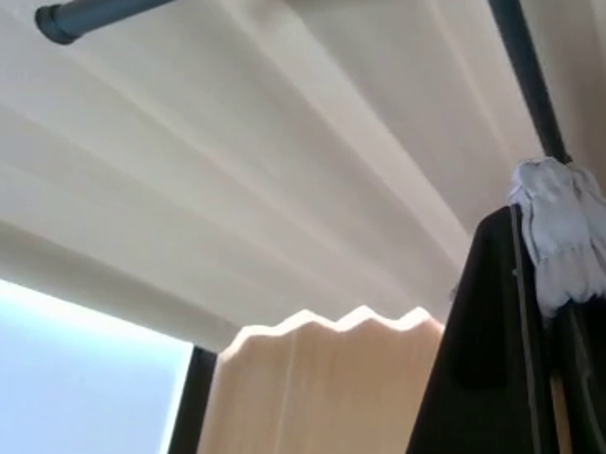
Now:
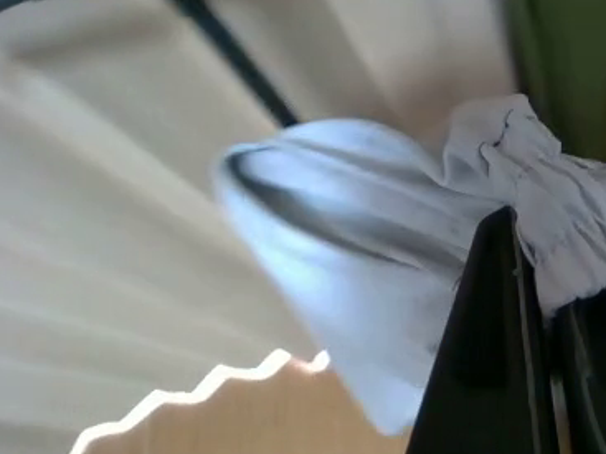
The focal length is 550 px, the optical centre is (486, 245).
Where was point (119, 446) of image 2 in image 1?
[270, 348]
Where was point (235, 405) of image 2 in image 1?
[372, 343]
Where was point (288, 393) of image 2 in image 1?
[419, 346]
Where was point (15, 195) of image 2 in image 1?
[244, 122]
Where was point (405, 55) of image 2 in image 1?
out of view
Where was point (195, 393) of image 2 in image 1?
[339, 323]
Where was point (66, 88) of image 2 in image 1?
[314, 29]
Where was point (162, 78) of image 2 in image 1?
[398, 28]
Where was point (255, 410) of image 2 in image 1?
[390, 351]
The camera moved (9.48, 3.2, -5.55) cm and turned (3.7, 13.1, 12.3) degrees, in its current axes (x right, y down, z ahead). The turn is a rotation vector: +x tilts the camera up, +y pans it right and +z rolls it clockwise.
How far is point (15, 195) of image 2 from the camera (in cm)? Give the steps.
In image 1: (244, 122)
Lens distortion: small
With the camera's turn undone = (244, 122) rotated by (-3.7, -13.1, -12.3) degrees = (57, 220)
Disparity in x = 57 − 15 = 42 px
Pixels from centre = 57 − 486 = -429 px
Depth = (focal length × move right − pixels from centre × move ahead) ÷ disparity = (550 × 9.48 − (-429) × (-5.55)) ÷ 42 = (5214 − 2380.95) ÷ 42 = 2833.05 ÷ 42 = 67.5 cm
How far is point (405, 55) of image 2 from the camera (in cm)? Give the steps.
In image 1: out of view, so can't triangulate
Depth ≈ 71.2 cm
